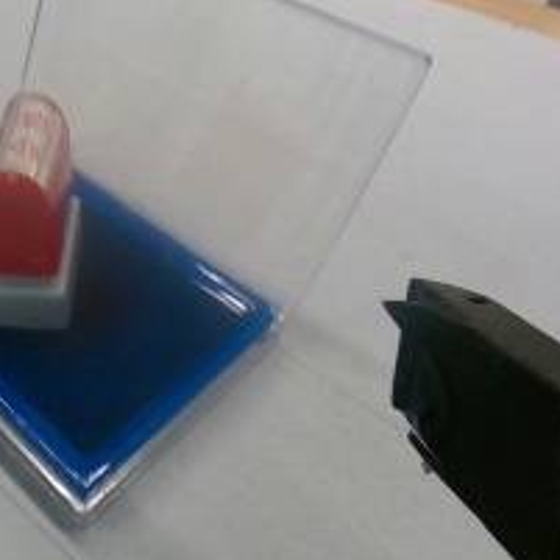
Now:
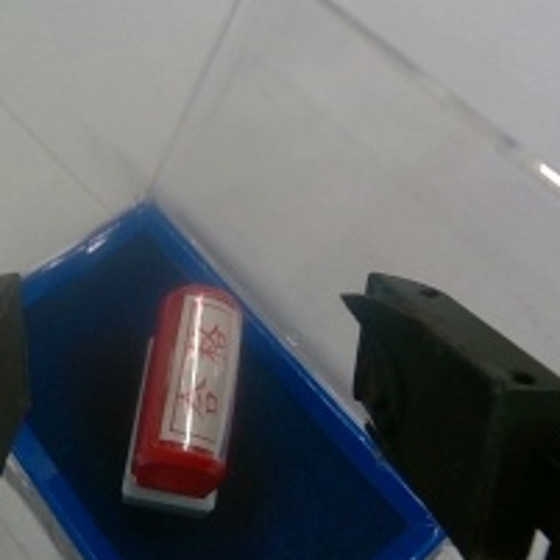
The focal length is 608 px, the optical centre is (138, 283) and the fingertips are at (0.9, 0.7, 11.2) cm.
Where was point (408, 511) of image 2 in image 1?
[240, 308]
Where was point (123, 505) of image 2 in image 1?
out of view
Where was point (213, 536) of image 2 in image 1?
[75, 339]
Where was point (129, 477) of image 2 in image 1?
out of view
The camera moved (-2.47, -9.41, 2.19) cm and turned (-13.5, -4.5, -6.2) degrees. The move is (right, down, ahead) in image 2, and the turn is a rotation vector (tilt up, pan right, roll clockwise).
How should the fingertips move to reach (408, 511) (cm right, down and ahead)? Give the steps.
In image 1: (240, 308)
Lens distortion: small
With the camera's turn undone = (240, 308) rotated by (13.5, 4.5, 6.2) degrees = (297, 177)
Disparity in y = 177 - 511 = -334 px
Pixels from centre = 177 - 283 = -106 px
Depth = (focal length · move down - pixels from centre · move ahead) / disparity = (608 · (-9.41) - (-106) · 2.19) / (-334) = (-5721.28 - (-232.14)) / (-334) = -5489.14 / (-334) = 16.4 cm
Right of the camera = (x - centre x) · depth / focal length = (408 - 138) · 16.4 / 608 = 7.3 cm
Down from the camera = (y - centre y) · depth / focal length = (511 - 283) · 16.4 / 608 = 6.1 cm
Offset = (right, down, depth) - fingertips = (7.3, 6.1, 16.4) - (0.9, 0.7, 11.2) = (6.4, 5.4, 5.2) cm
Between the fingers? no
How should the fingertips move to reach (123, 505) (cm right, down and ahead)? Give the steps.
In image 1: out of view, so can't triangulate
Depth ≈ 16.2 cm
Right of the camera = (x - centre x) · depth / focal length = (123 - 138) · 16.2 / 608 = -0.4 cm
Down from the camera = (y - centre y) · depth / focal length = (505 - 283) · 16.2 / 608 = 5.9 cm
Offset = (right, down, depth) - fingertips = (-0.4, 5.9, 16.2) - (0.9, 0.7, 11.2) = (-1.3, 5.2, 5.0) cm
Between the fingers? no
